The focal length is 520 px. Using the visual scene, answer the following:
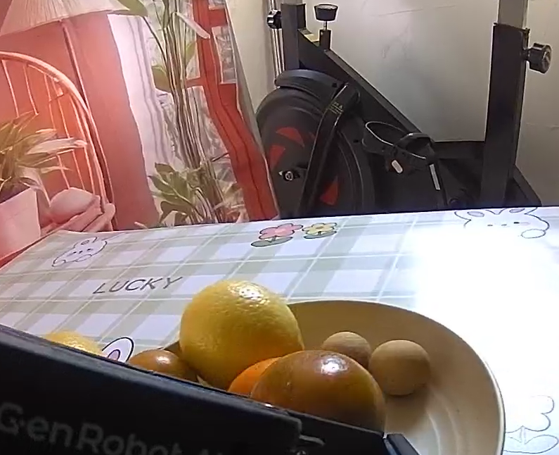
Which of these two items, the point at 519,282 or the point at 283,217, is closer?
the point at 519,282

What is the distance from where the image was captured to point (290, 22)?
123.8cm

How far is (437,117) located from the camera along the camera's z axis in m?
1.360

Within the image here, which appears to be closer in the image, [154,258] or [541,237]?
[541,237]

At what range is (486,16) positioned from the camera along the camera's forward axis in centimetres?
113.9

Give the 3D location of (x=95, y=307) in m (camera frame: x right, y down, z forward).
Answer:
(-0.159, 0.064, 0.429)

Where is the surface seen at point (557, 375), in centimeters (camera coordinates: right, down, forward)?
(13.3, 6.6, 21.8)

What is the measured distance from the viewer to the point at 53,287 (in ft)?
1.657

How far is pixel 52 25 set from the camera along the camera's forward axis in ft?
2.649

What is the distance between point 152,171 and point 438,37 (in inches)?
31.54

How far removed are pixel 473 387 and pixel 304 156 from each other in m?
1.189

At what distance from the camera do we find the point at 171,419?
0.209 feet

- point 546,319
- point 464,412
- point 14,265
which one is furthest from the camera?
point 14,265

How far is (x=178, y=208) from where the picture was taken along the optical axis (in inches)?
43.08

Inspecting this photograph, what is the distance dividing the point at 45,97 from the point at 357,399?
0.840 metres

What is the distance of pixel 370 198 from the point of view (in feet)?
4.127

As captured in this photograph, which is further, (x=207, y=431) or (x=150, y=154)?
(x=150, y=154)

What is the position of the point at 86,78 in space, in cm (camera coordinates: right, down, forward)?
(-34.1, -27.3, 86.6)

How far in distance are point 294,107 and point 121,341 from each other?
1.042 metres

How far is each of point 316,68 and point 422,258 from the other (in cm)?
96.7

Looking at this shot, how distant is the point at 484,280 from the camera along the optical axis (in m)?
0.318

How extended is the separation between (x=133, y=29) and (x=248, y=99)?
0.400 m

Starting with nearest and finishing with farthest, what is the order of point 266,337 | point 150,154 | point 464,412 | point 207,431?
point 207,431 → point 464,412 → point 266,337 → point 150,154
